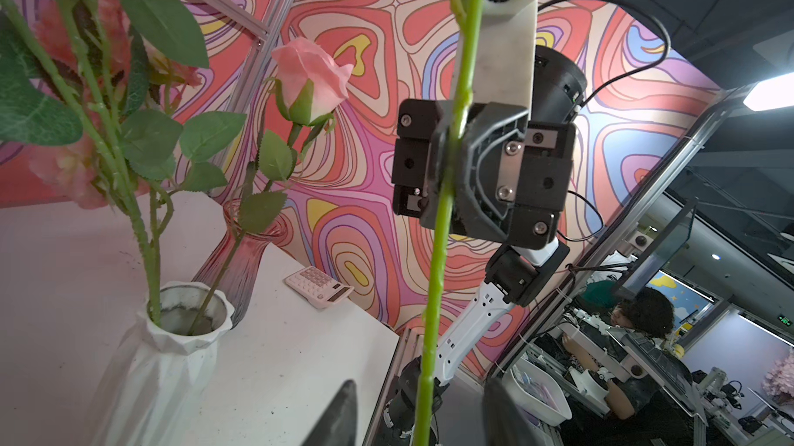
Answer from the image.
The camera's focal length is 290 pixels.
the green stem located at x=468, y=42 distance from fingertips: 0.116 m
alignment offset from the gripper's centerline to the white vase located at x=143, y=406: 0.235 m left, 0.150 m down
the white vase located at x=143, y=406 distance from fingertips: 0.297 m
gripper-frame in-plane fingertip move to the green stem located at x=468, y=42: 0.019 m right, 0.097 m up
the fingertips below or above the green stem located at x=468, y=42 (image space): below
